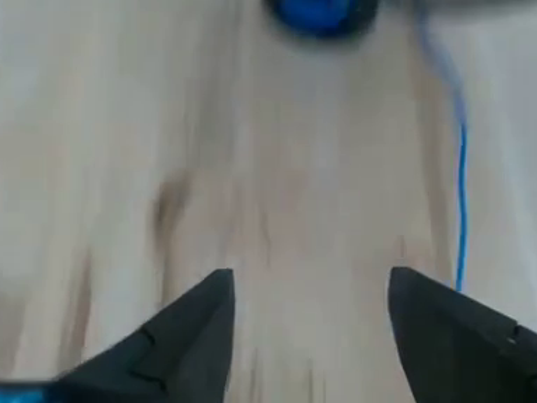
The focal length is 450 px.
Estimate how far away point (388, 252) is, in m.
0.202
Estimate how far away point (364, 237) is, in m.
0.203
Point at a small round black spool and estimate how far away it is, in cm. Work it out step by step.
Pixel: (325, 10)
Endpoints: (265, 3), (379, 3)
Size in the image = 379 − 265 = 114 px
True size ≈ 6.2 cm
Depth = focal length × true size / size in the image = 450 × 6.2 / 114 = 24.5 cm
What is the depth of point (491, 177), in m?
0.221
